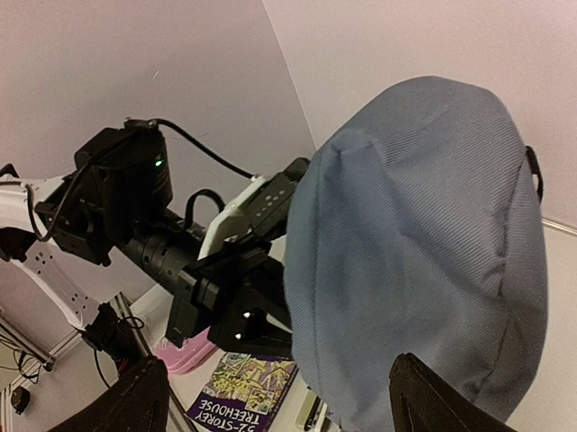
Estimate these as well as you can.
<question>Find the depth of the spot at (x=252, y=210). (in millimetres) Leave out the unit.</question>
<answer>190</answer>
<question>Which sits closer to the camera, the spot at (x=381, y=233) or the spot at (x=19, y=277), in this frame?</question>
<answer>spot at (x=381, y=233)</answer>
<question>Note to self: check how much farther the spot at (x=50, y=167) is from the camera than the spot at (x=429, y=285). (in millimetres) Leave out the unit.</question>
<answer>435</answer>
<question>Which object lies further away from the lens, the spot at (x=160, y=211) or the spot at (x=285, y=96)?</question>
<answer>spot at (x=285, y=96)</answer>
<question>How far is the spot at (x=50, y=167) from the spot at (x=381, y=233)? (in millimetres) Leave out the unit.</question>
<answer>714</answer>
